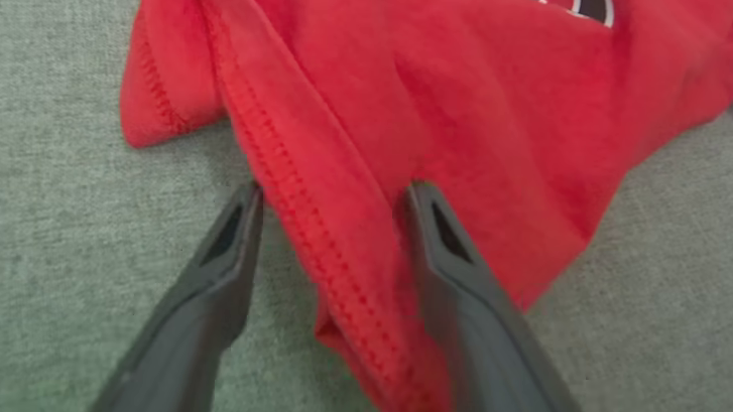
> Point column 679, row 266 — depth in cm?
About 15.0 cm.
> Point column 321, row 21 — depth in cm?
About 11.2 cm.
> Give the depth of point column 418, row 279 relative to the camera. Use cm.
About 9.2 cm.
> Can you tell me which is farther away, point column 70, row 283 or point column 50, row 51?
Point column 50, row 51.
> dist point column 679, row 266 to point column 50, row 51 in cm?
About 18.4 cm.
